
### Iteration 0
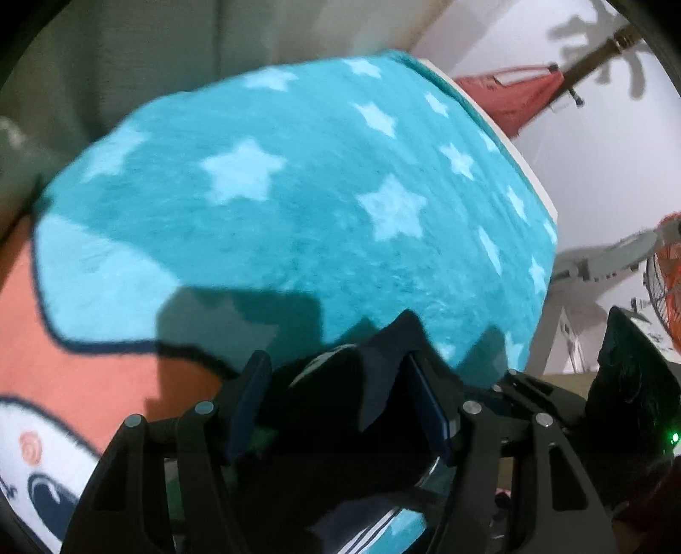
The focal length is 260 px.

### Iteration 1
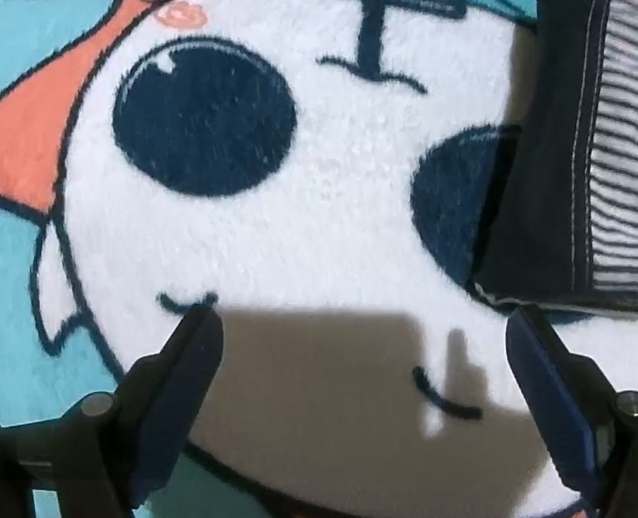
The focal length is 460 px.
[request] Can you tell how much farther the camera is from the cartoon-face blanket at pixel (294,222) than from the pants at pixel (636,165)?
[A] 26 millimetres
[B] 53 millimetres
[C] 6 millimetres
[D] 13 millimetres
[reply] [B] 53 millimetres
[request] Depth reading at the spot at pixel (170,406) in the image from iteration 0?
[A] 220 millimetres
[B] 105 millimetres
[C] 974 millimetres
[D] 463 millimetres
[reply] [B] 105 millimetres
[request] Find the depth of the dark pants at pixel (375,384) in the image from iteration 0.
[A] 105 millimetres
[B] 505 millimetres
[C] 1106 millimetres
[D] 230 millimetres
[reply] [A] 105 millimetres
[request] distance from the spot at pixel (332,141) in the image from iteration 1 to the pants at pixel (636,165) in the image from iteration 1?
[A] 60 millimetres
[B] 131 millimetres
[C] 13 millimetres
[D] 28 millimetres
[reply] [B] 131 millimetres
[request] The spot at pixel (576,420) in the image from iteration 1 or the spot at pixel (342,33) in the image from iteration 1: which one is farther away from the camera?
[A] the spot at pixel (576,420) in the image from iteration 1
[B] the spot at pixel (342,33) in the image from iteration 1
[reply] [B] the spot at pixel (342,33) in the image from iteration 1
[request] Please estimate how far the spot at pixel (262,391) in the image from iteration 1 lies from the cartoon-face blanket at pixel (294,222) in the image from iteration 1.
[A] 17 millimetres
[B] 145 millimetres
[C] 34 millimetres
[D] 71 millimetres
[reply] [D] 71 millimetres
